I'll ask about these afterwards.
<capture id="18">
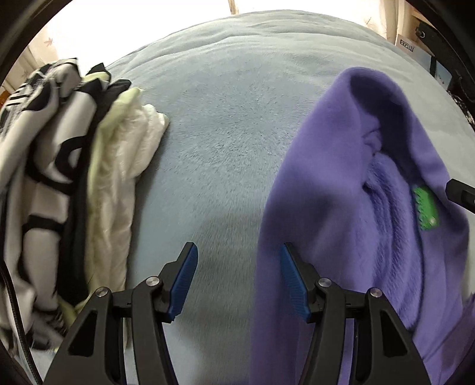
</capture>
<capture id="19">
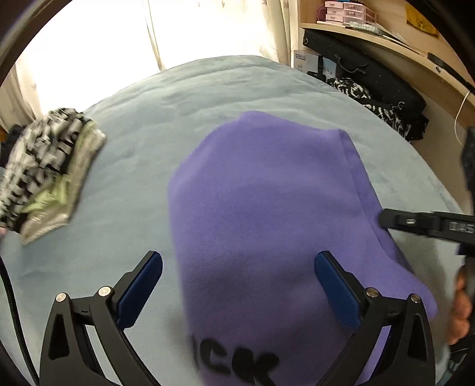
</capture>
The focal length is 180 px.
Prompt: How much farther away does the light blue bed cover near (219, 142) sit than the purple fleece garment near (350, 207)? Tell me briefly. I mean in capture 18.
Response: Approximately 8.4 cm.

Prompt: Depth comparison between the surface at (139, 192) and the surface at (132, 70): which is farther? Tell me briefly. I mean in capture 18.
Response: The surface at (132, 70) is the farther one.

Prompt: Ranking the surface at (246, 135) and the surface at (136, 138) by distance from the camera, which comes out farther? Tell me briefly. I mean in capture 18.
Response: The surface at (246, 135), it's more distant.

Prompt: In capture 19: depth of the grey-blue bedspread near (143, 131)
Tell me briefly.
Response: 38.9 cm from the camera.

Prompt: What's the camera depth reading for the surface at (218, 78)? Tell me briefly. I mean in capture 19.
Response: About 54.4 cm.

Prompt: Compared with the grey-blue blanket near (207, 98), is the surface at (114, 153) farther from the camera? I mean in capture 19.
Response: nope

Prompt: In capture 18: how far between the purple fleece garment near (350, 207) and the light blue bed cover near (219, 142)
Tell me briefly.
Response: roughly 14.0 cm

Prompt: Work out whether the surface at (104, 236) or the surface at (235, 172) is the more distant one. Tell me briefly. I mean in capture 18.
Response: That's the surface at (235, 172).

